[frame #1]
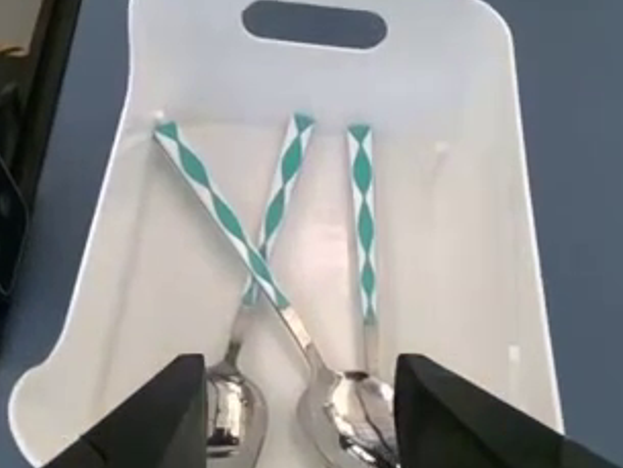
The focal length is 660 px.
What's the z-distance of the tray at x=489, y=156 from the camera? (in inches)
Roughly 10 in.
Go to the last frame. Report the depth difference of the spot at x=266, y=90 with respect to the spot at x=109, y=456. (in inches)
Roughly 9 in.
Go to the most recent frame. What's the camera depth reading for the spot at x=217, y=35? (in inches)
Roughly 11 in.
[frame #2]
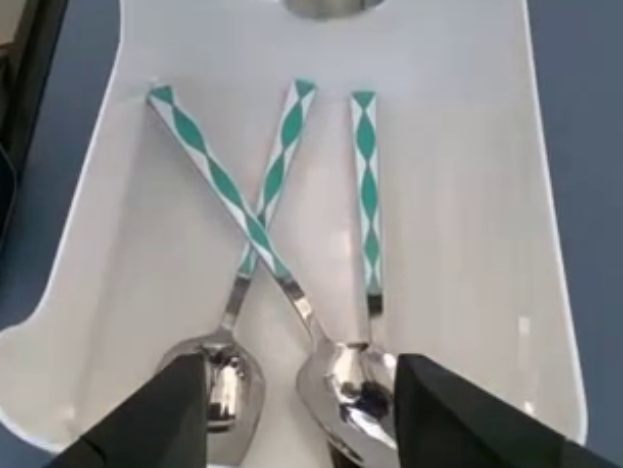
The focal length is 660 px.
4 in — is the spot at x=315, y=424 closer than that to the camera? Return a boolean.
False
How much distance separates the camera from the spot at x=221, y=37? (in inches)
Roughly 11 in.
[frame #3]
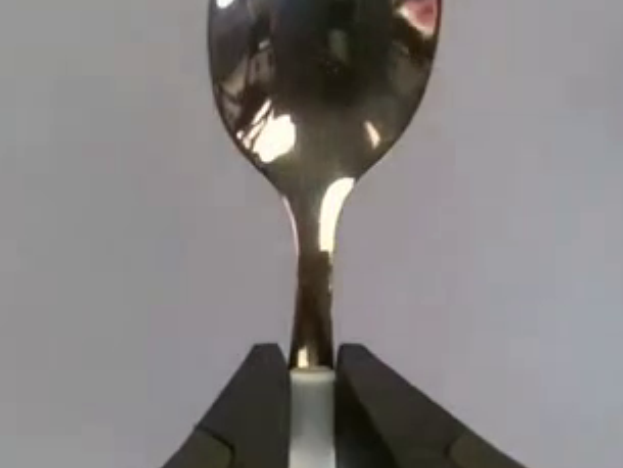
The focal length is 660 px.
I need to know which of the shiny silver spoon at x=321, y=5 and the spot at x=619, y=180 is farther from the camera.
The spot at x=619, y=180.
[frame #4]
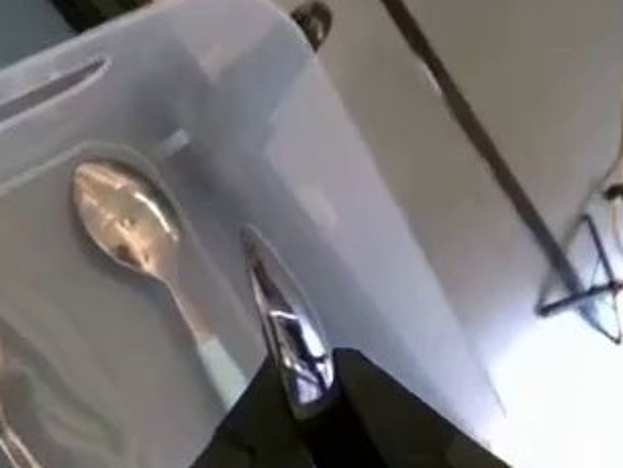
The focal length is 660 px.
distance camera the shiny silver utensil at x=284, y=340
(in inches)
Roughly 4 in.
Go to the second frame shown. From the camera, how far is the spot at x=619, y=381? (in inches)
Roughly 10 in.
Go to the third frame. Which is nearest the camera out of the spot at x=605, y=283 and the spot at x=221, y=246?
The spot at x=221, y=246.
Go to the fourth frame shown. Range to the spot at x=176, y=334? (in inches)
Roughly 9 in.
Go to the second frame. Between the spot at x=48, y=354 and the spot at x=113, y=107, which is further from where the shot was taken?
The spot at x=113, y=107.
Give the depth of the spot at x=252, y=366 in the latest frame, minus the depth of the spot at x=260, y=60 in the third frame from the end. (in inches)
-2 in.
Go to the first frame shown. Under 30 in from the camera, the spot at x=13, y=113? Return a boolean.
True
